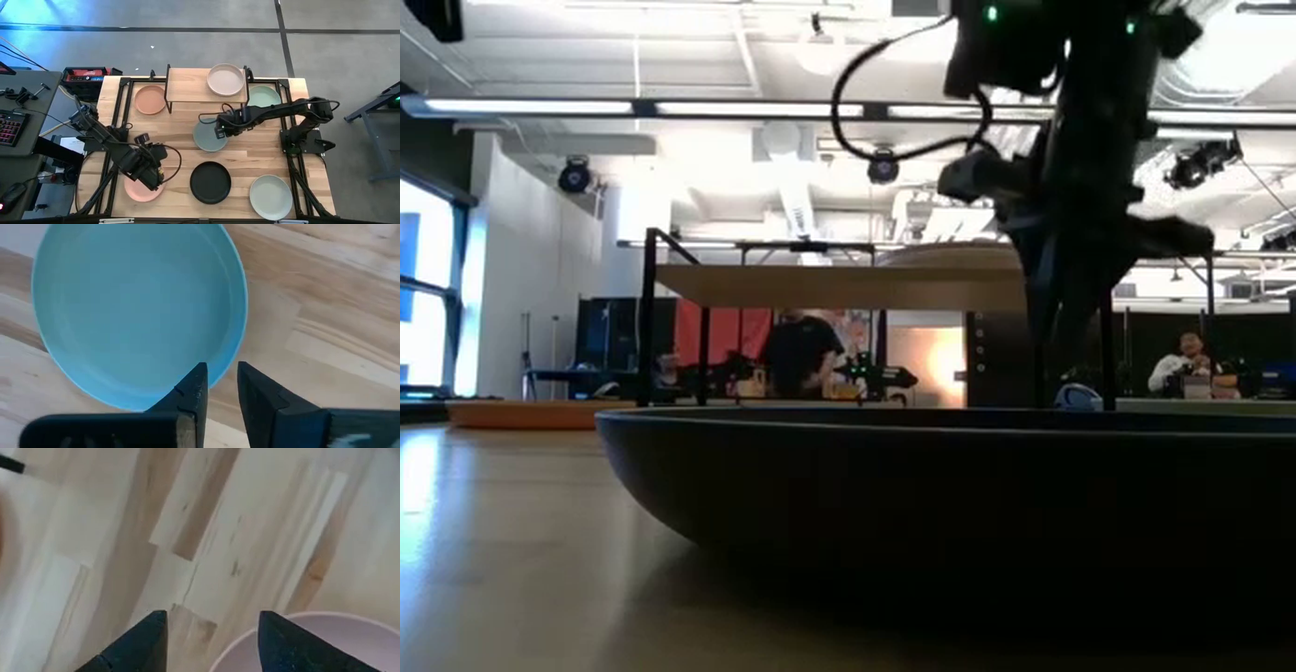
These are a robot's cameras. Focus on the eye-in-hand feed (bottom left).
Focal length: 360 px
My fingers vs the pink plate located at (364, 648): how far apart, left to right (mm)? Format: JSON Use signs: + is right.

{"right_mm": 122}

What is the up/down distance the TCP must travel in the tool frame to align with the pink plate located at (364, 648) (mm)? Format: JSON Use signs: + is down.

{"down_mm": 92}

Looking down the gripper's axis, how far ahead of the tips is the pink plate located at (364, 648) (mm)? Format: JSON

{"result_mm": 130}

